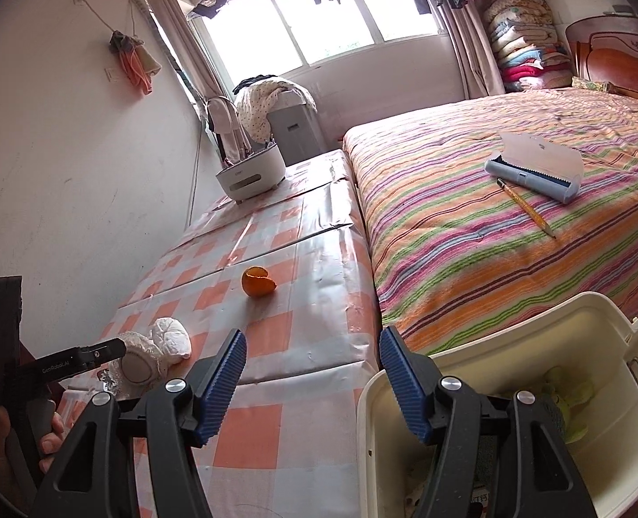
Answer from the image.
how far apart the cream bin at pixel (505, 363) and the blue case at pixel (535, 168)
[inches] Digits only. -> 11
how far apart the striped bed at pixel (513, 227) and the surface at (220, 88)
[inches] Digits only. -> 72
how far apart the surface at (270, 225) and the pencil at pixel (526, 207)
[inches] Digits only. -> 18
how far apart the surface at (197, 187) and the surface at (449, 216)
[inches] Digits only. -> 52
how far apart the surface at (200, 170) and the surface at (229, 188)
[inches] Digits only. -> 29
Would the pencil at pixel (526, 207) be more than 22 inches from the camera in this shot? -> no
